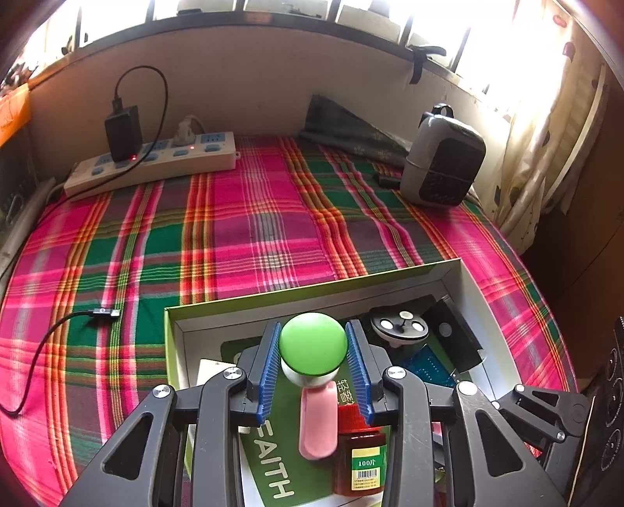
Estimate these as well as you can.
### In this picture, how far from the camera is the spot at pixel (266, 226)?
The depth is 22 cm.

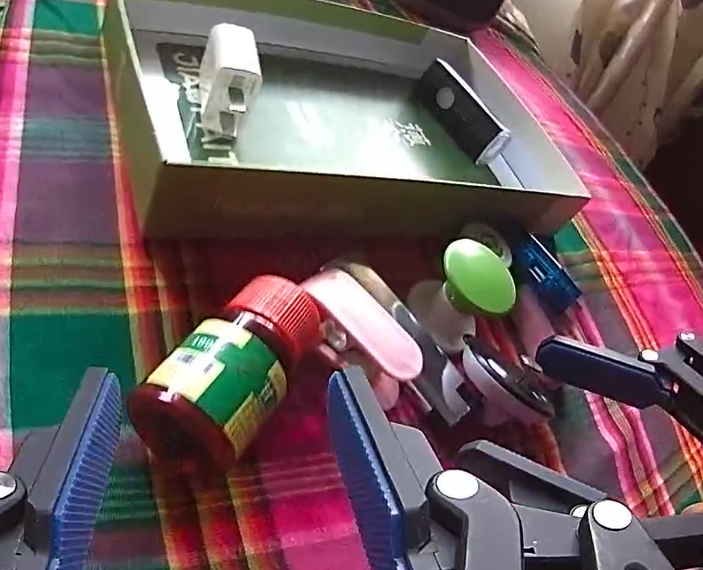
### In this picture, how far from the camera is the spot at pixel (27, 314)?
The depth is 14 cm.

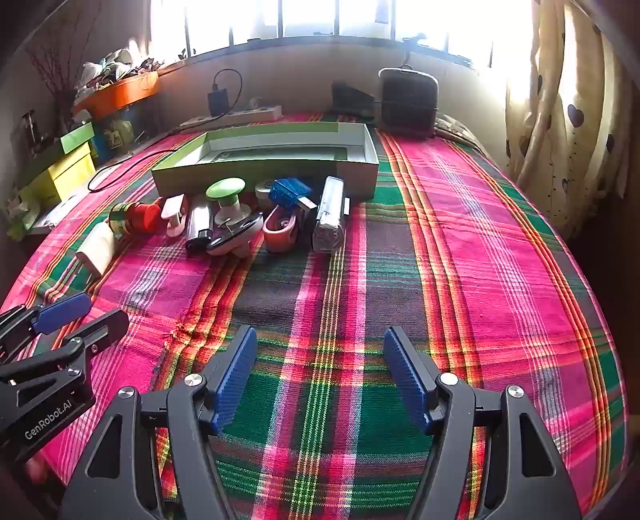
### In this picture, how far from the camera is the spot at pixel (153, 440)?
The depth is 5 cm.

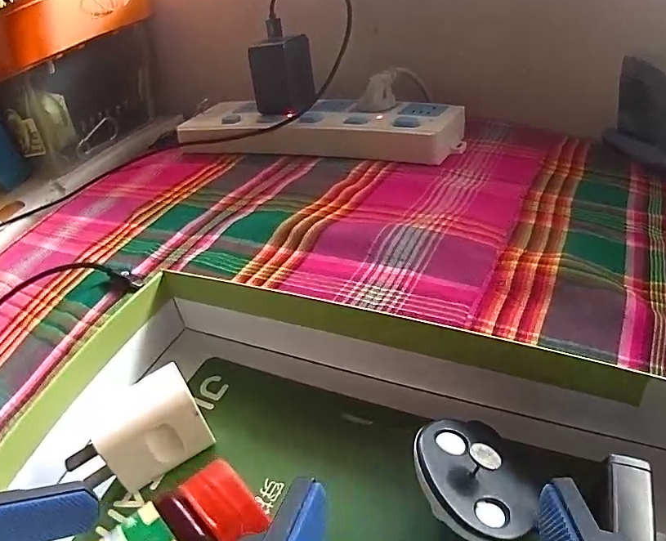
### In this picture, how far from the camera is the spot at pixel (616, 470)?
The depth is 11 cm.

